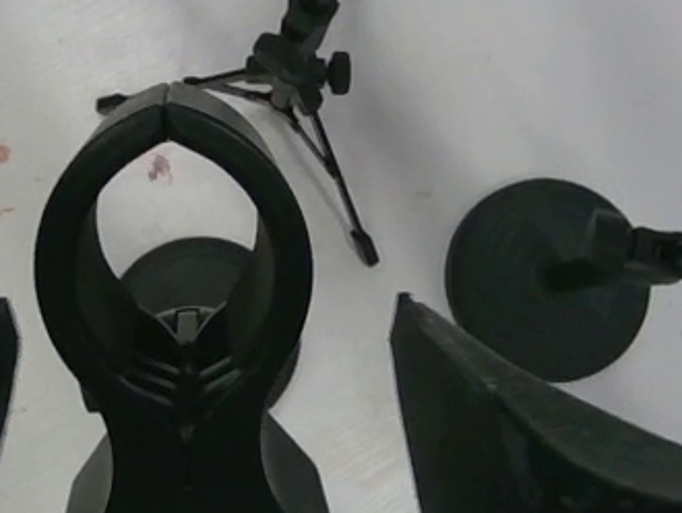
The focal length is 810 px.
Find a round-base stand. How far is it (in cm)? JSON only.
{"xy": [559, 334], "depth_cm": 44.8}
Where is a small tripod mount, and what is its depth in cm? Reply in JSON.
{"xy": [550, 272], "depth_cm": 44.6}
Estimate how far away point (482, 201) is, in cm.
46.4
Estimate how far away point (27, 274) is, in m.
0.459
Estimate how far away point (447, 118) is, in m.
0.478
